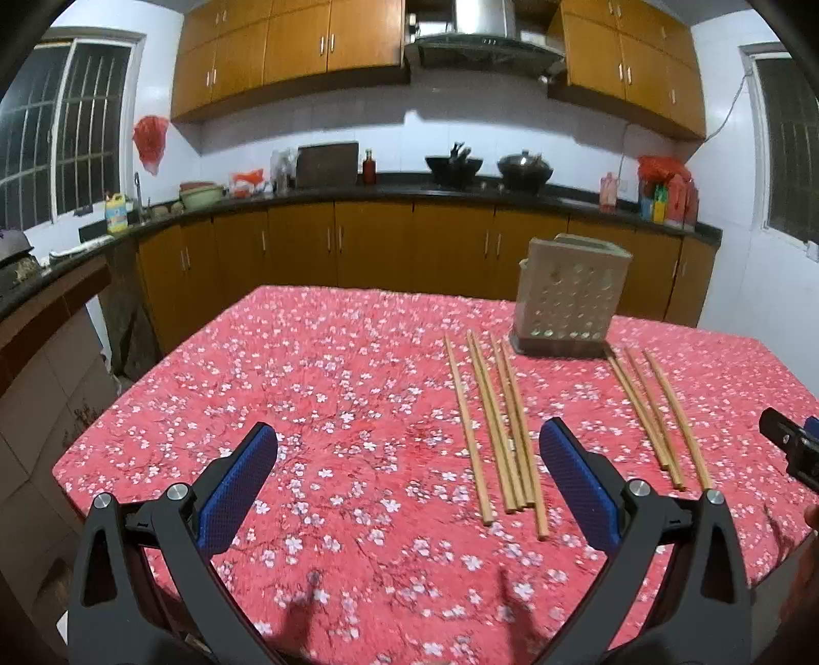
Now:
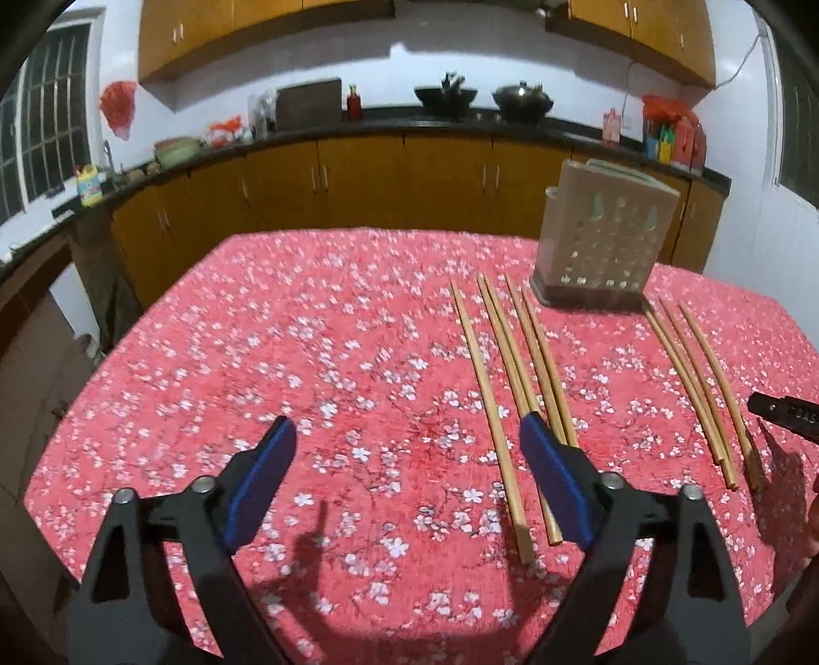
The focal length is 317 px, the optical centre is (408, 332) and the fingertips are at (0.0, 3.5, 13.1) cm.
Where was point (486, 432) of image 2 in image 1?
[462, 437]
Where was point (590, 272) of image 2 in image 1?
[556, 326]
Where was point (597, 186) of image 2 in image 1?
[558, 257]
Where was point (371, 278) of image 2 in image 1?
[381, 329]
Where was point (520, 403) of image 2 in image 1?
[489, 419]
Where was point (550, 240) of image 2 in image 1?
[523, 302]
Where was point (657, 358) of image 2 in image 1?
[612, 392]
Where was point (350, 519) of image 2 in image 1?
[359, 486]
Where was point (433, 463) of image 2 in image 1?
[421, 454]
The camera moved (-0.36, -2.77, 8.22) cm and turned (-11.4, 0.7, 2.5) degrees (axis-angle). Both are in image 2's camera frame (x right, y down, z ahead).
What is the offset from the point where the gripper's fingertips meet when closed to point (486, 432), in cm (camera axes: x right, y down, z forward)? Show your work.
Match in image 1: (462, 437)
Lens distortion: small
With the camera's turn undone = (462, 437) rotated by (11.4, -0.7, -2.5) degrees = (459, 368)
Shift in y = 368 - 432 = -64 px
Pixels from centre = 368 - 332 = 36 px
Depth = (focal length * move down - pixels from centre * move ahead) / shift = (317 * (-2.77) - 36 * 8.22) / (-64) = (-878.09 - 295.92) / (-64) = -1174.01 / (-64) = 18.3 cm
Right of the camera ≈ 4.8 cm
Down from the camera ≈ 6.1 cm
From the fingertips = (right, down, depth) - fingertips = (4.8, 6.1, 18.3) - (0.0, 3.5, 13.1) = (4.8, 2.6, 5.2) cm
Would closing now pinch that exact spot? no
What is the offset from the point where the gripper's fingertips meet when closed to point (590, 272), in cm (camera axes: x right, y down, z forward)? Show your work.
Match in image 1: (556, 326)
Lens distortion: too large to triangulate
Depth by eye ≈ 26.5 cm
Right of the camera ≈ 17.6 cm
Down from the camera ≈ -5.8 cm
From the fingertips = (right, down, depth) - fingertips = (17.6, -5.8, 26.5) - (0.0, 3.5, 13.1) = (17.6, -9.3, 13.4) cm
Would closing now pinch that exact spot? no
